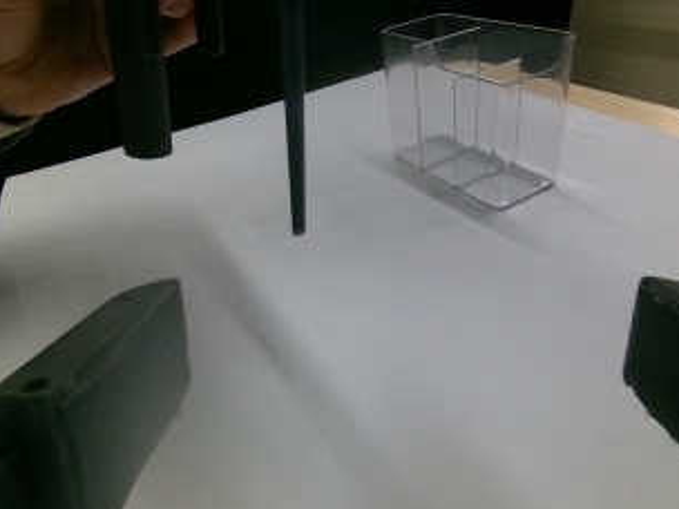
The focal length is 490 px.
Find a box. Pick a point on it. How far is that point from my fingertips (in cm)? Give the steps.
Where the fingertips would meet: at (401, 295), depth ≈ 11.2 cm
Box: at (476, 106), depth ≈ 29.5 cm
Ahead = object depth - fingertip depth = 29.5 - 11.2 = 18.3 cm
Right of the fingertips ≈ 6.0 cm
Down from the fingertips ≈ -10.5 cm
Total distance = √(ahead² + right² + down²) = √(18.3² + 6.0² + (-10.5)²) = 21.9 cm
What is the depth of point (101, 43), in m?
0.236
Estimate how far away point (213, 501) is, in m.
0.188
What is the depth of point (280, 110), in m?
0.537
